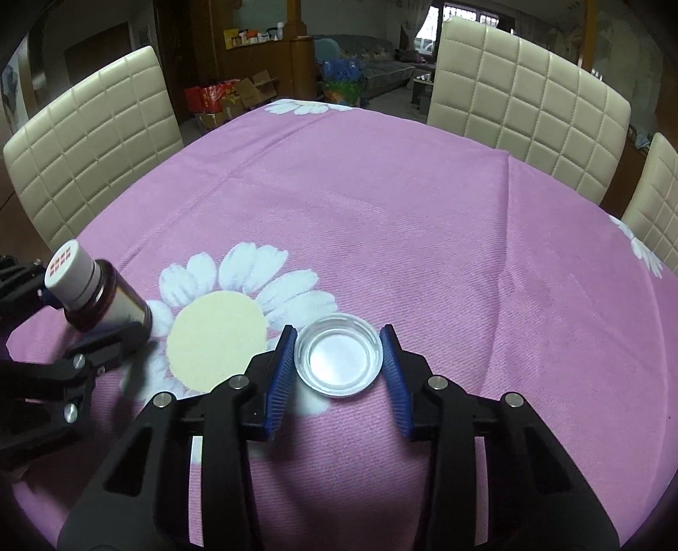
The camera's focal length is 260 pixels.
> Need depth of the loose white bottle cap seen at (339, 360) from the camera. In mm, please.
approx. 117 mm
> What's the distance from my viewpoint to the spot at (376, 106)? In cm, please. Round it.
approx. 251 cm
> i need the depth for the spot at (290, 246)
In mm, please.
approx. 168 mm
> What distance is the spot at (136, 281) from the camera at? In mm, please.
approx. 150 mm
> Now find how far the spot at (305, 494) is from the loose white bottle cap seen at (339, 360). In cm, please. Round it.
approx. 7 cm
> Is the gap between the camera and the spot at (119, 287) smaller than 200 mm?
yes
